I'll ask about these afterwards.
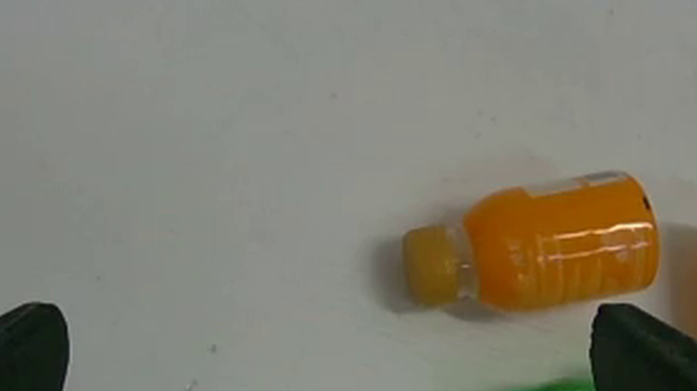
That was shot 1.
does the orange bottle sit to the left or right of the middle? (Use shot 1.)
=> Right.
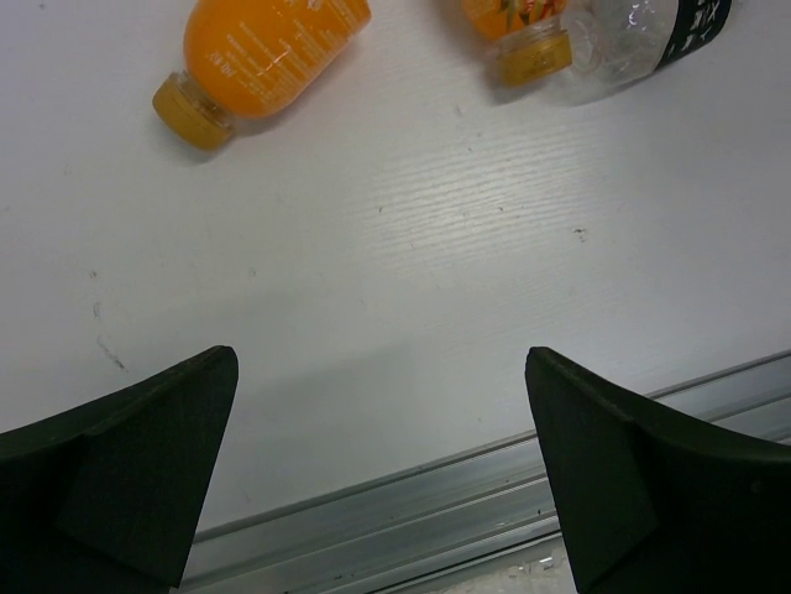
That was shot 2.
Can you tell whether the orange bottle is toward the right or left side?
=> Left.
